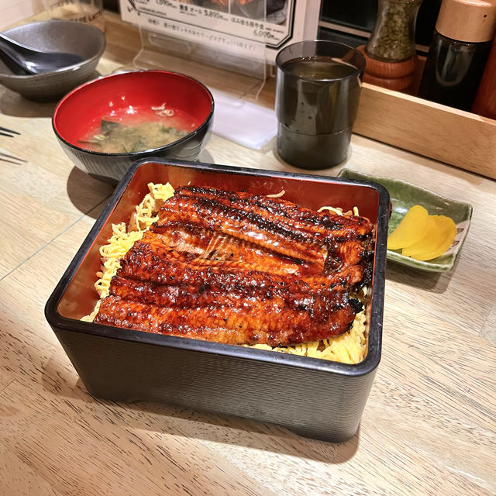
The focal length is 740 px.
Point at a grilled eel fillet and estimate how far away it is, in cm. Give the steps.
Location: (241, 270)
Opposite edges: (111, 282), (369, 263)
Span in the image = √((369 − 111)² + (282 − 263)²) = 259 px
Real span ≈ 13.6 cm
Distance = focal length × real span / span in the image = 740 × 13.6 / 259 = 38.9 cm
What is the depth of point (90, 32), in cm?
58.9
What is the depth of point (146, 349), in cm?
35.0
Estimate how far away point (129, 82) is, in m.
0.529
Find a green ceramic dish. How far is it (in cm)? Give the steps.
Location: (432, 206)
Opposite edges: (342, 169), (460, 249)
Span in the image = √((460 − 342)² + (249 − 169)²) = 143 px
Real span ≈ 9.1 cm
Distance = focal length × real span / span in the image = 740 × 9.1 / 143 = 47.1 cm
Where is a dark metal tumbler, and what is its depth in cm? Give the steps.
Location: (316, 102)
Opposite edges: (308, 167), (324, 42)
Span in the image = √((324 − 308)² + (167 − 42)²) = 126 px
Real span ≈ 8.4 cm
Distance = focal length × real span / span in the image = 740 × 8.4 / 126 = 49.3 cm
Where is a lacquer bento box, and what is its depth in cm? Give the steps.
Location: (210, 361)
Opposite edges: (49, 301), (380, 338)
Span in the image = √((380 − 49)² + (338 − 301)²) = 333 px
Real span ≈ 16.4 cm
Distance = focal length × real span / span in the image = 740 × 16.4 / 333 = 36.4 cm
